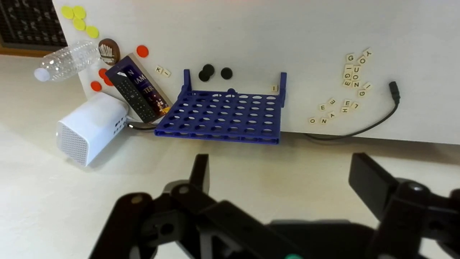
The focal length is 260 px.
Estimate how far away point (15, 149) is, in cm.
81.0
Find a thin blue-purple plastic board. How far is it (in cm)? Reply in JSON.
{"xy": [224, 116], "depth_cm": 60.3}
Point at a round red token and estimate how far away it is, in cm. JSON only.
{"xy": [142, 50], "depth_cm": 72.4}
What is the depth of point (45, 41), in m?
1.42
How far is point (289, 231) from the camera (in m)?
0.09
